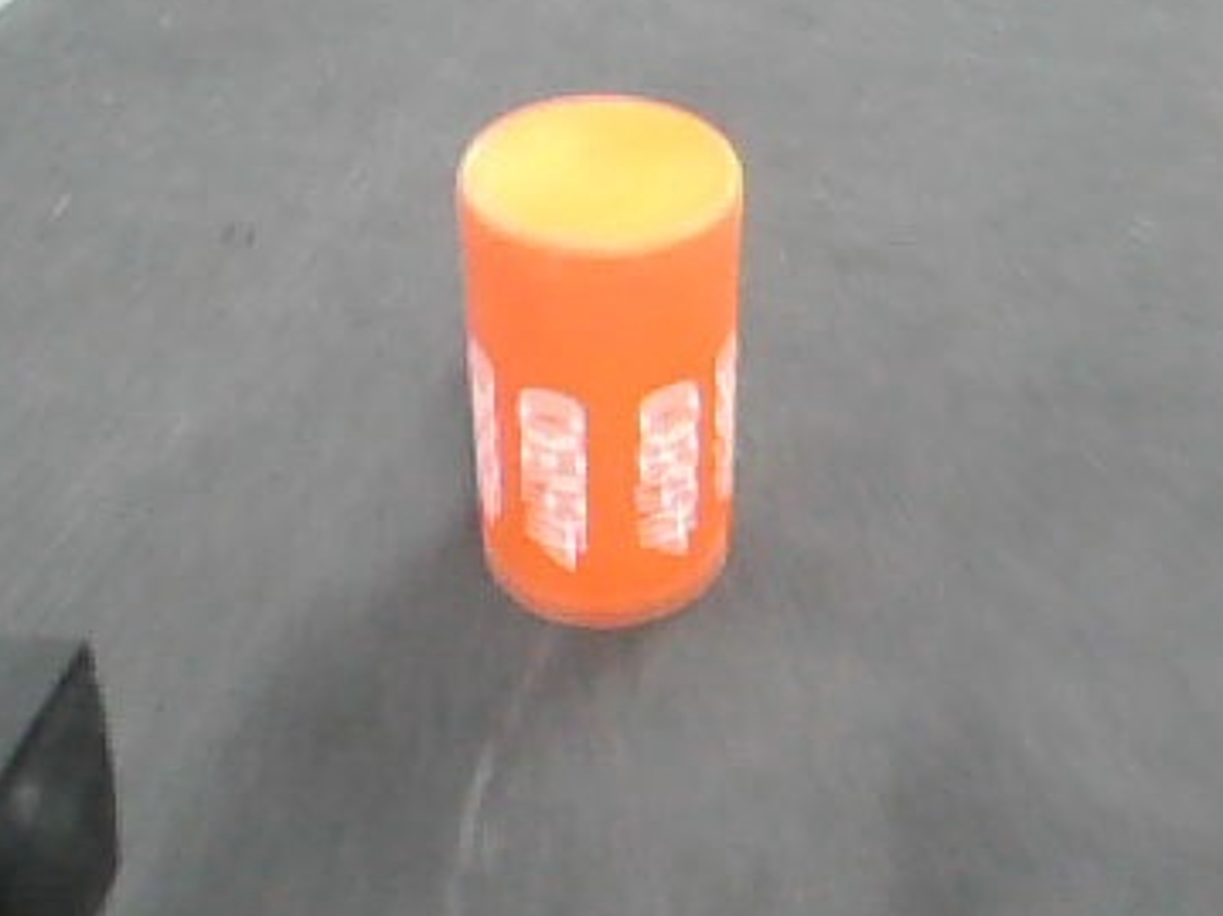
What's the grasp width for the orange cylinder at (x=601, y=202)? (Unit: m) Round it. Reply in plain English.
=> The real width of the orange cylinder at (x=601, y=202) is roughly 0.04 m.
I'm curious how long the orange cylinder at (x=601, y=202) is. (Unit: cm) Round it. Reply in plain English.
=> The estimate for the length of the orange cylinder at (x=601, y=202) is 9 cm.
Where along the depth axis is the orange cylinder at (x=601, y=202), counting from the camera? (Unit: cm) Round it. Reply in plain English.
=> The distance from the camera to the orange cylinder at (x=601, y=202) is 24 cm.
